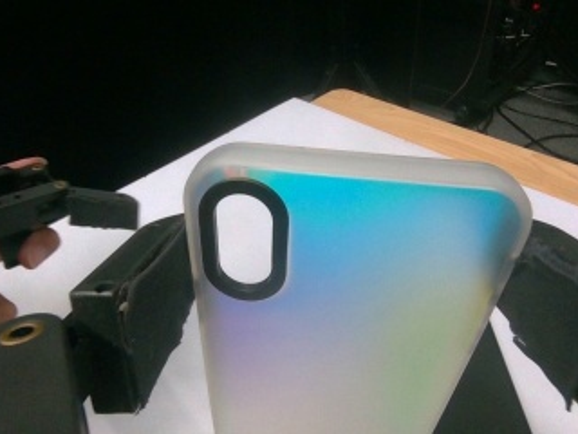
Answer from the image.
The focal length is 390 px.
Looking at this photo, what's the depth of point (x=515, y=103) in cm? Answer in a sentence.
=> It's about 168.4 cm away.
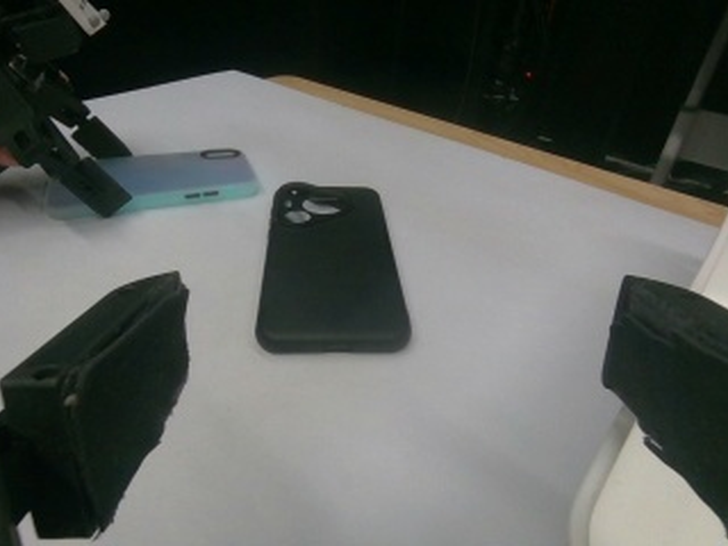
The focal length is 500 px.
Looking at this photo, what's the depth of point (x=187, y=451) in cm? Answer in a sentence.
=> It's about 19.5 cm away.
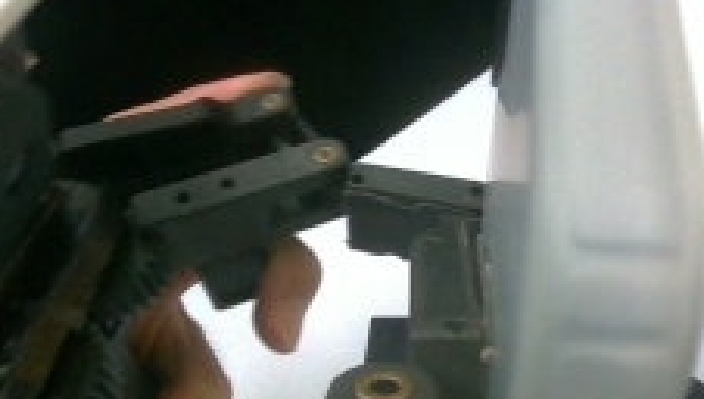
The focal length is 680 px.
Looking at this photo, what's the depth of point (x=151, y=235) in cm? Answer in a sentence.
=> It's about 15.6 cm away.
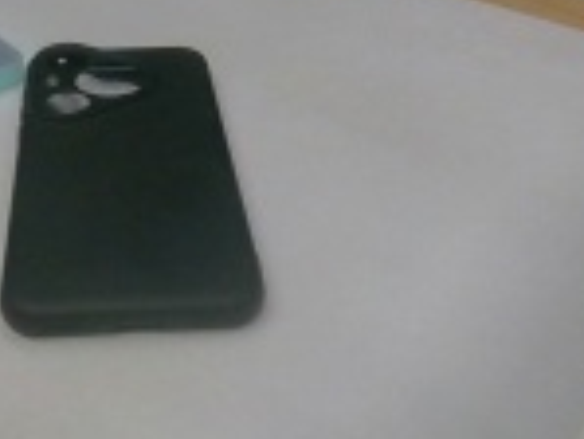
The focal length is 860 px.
Looking at this photo, what's the depth of point (x=358, y=88) in cm? Answer in a sentence.
=> It's about 37.2 cm away.
